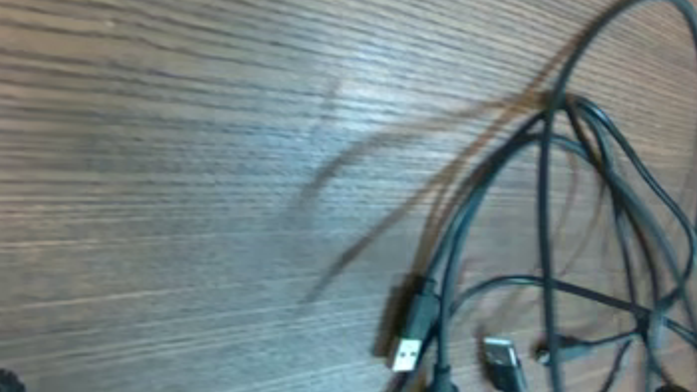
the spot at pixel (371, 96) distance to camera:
19.3 centimetres
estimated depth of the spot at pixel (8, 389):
9.1 centimetres
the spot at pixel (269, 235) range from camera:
18.3 centimetres
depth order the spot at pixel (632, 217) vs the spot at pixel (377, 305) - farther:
the spot at pixel (632, 217)
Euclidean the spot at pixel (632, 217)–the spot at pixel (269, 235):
22.4 centimetres
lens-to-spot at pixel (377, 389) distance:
23.4 centimetres
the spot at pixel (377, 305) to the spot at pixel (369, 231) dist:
2.9 centimetres
